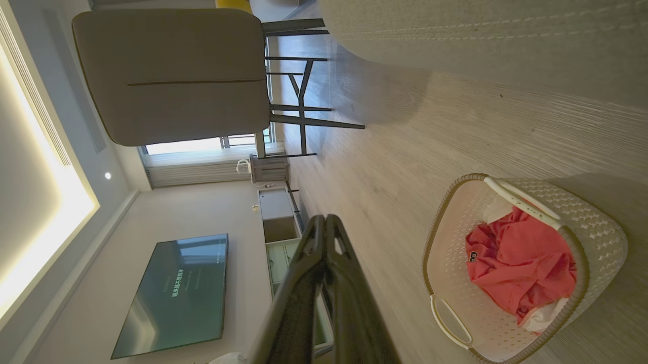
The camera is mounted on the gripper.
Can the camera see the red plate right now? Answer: No.
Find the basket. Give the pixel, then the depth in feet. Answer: column 593, row 227, 0.9 ft
